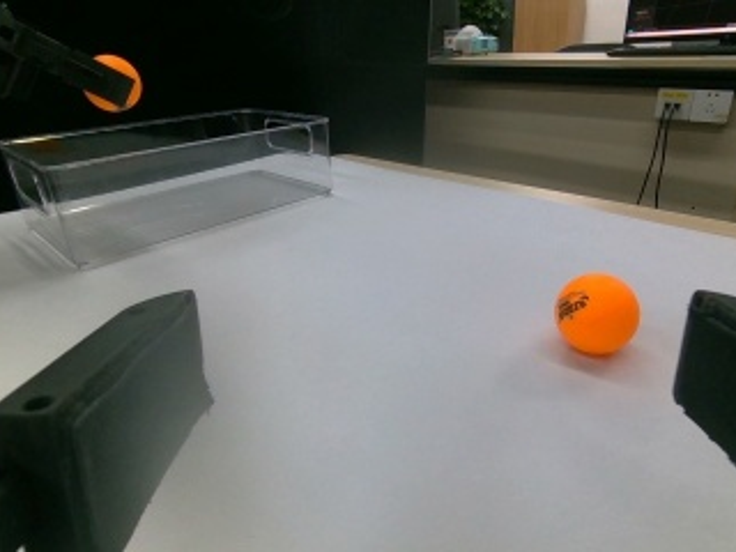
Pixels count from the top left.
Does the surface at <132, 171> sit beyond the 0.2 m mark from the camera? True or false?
True

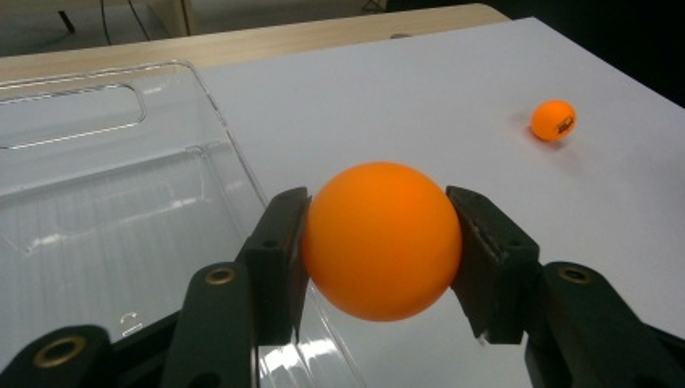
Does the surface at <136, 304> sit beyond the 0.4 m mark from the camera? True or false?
False

